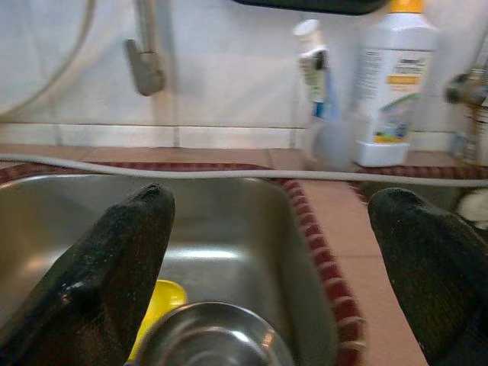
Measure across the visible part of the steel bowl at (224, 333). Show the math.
True size ≈ 14.3 cm
Opposite edges: (148, 333), (277, 333)
Apparent size = 277 − 148 = 129 px
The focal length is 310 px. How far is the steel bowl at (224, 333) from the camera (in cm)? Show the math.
Distance = focal length × true size / apparent size = 310 × 14.3 / 129 = 34.4 cm
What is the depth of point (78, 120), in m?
0.474
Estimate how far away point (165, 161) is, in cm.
45.4
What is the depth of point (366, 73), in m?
0.418
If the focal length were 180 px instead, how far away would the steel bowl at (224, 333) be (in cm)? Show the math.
Distance = focal length × true size / apparent size = 180 × 14.3 / 129 = 20.0 cm
